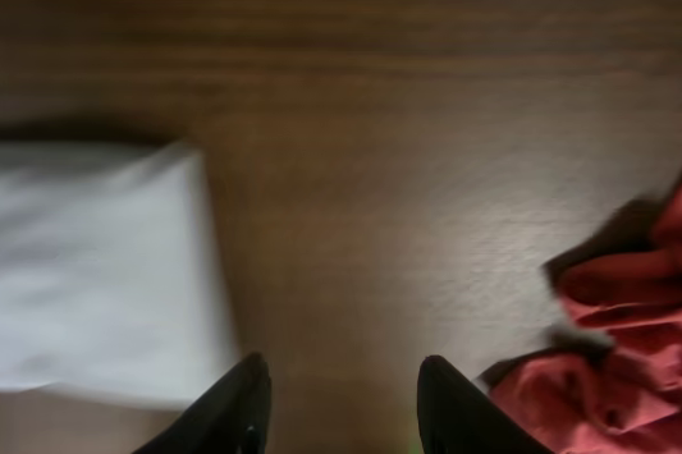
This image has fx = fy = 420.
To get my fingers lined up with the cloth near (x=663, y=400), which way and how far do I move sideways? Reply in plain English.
Around 185mm right.

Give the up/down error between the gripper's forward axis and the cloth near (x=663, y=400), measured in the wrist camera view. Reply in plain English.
122mm down relative to the gripper axis.

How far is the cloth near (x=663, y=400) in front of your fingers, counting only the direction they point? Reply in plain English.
Approx. 103mm.

